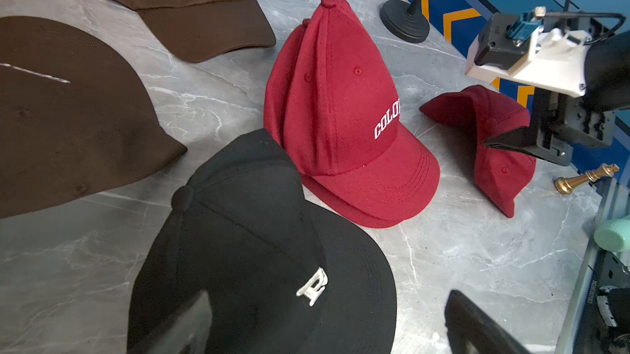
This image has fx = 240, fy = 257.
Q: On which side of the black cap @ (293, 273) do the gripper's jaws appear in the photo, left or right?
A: Right
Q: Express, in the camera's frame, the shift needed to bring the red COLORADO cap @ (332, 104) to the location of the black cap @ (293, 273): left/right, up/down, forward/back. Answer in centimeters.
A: Left: 2.7 cm; down: 12.4 cm; back: 6.2 cm
